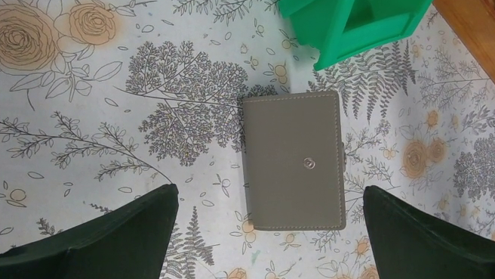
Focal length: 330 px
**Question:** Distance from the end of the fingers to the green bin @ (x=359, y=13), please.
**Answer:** approx. 245 mm

